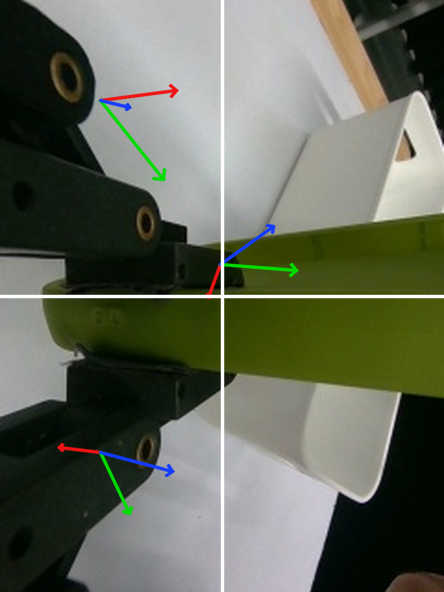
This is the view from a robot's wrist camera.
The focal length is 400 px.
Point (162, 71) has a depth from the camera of 243 millimeters.
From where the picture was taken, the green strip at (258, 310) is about 73 millimeters away.
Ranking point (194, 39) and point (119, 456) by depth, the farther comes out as point (194, 39).
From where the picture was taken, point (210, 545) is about 288 millimeters away.
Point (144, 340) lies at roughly 84 millimeters from the camera.
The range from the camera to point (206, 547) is 286 millimeters.
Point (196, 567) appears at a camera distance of 281 millimeters.
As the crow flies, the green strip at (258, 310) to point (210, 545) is 275 millimeters.
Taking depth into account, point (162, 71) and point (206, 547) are 318 millimeters apart.
